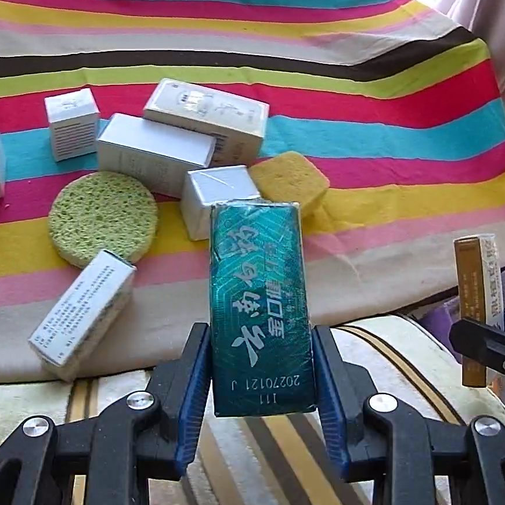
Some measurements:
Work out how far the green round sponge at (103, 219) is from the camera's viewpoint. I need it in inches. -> 8.9 in.
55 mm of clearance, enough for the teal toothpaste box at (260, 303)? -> Yes.
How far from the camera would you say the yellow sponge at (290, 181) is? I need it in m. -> 0.268 m.
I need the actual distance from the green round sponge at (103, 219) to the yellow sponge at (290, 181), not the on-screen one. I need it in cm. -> 13.9 cm.
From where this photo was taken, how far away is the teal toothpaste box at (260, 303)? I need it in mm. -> 105 mm.
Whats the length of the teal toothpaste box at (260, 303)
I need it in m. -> 0.068 m.
